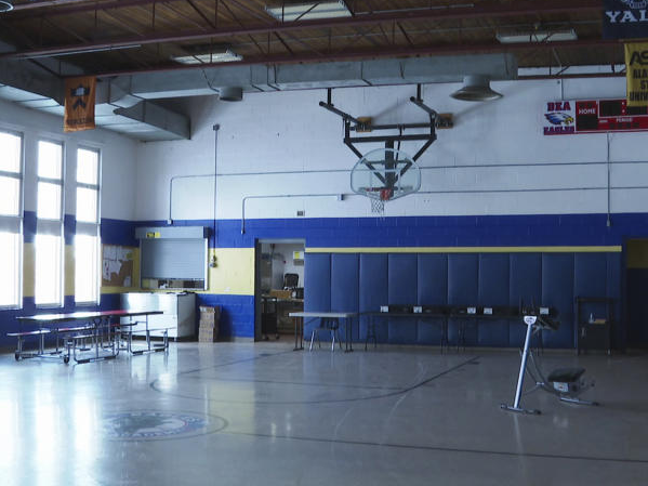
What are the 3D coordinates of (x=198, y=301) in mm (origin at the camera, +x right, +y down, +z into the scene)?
(-2632, 1226, 16016)

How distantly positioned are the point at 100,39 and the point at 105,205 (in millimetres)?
4265

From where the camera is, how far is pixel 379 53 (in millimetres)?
11211

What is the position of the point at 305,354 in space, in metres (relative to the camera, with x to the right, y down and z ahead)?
(-0.31, 1.92, 13.10)

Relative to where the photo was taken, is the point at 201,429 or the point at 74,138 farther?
the point at 74,138

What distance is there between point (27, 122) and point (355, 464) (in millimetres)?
10615

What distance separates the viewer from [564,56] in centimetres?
1318

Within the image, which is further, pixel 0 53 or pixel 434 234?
pixel 434 234

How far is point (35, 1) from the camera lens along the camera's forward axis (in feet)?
32.4

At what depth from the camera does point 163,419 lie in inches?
281

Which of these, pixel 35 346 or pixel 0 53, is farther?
pixel 35 346

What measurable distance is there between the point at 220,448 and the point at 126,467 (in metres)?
0.81

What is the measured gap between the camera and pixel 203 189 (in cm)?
1605

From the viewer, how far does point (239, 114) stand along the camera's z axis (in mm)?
15700

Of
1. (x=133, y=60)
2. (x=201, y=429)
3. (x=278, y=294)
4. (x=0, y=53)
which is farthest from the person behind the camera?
(x=278, y=294)

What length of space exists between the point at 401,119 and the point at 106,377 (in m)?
7.47

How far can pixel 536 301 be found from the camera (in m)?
13.7

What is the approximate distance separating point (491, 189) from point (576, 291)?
237 cm

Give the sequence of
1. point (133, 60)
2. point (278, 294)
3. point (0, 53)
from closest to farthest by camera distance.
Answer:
point (0, 53)
point (133, 60)
point (278, 294)

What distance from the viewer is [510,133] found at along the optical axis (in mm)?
13900

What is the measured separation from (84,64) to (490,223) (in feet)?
26.0

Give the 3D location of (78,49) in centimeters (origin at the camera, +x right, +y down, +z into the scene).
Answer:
(-353, -279, 1099)

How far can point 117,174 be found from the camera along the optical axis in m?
16.1
